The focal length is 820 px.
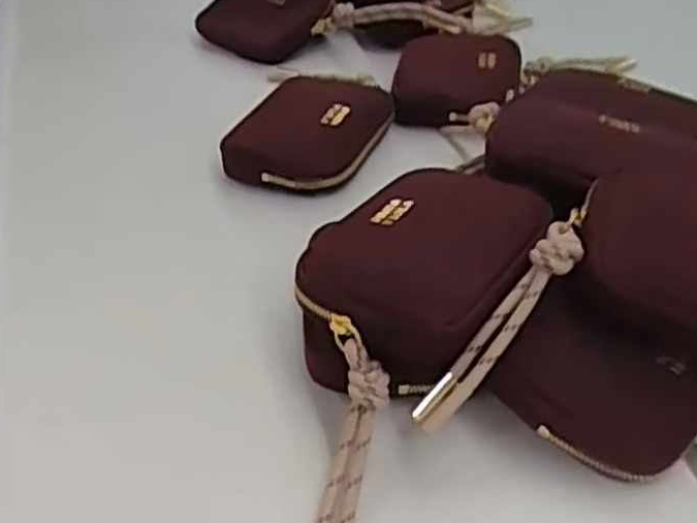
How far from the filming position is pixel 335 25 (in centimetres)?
63.4

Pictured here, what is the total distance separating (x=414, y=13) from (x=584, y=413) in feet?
1.282

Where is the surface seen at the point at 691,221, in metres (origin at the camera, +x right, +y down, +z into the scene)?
(0.141, -0.016, 0.346)

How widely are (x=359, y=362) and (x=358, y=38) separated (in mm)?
380

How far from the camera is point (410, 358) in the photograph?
1.092 ft

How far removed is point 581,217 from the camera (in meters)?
0.345

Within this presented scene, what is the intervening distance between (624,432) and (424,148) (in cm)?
25.5

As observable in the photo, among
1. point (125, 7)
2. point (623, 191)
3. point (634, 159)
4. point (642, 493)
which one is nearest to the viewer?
point (642, 493)

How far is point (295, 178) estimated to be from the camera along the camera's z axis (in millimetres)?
483

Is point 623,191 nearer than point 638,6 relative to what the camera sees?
Yes

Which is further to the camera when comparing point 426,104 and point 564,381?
point 426,104

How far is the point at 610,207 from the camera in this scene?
339 mm

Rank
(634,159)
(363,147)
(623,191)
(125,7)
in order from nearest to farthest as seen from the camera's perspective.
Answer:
(623,191) → (634,159) → (363,147) → (125,7)

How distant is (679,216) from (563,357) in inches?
3.22

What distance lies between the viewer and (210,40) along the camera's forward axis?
66.9 centimetres

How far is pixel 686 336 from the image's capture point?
0.323 m

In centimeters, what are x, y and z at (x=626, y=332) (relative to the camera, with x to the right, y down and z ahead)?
(10.6, 2.7, 32.2)

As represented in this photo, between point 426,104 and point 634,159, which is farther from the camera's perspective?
point 426,104

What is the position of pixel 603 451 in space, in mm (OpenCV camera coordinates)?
(94, 70, 311)

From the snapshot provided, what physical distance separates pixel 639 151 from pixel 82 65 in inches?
22.09

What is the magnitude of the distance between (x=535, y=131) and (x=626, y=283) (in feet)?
0.375

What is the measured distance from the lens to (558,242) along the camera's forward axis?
0.330 metres

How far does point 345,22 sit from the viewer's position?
62.7cm
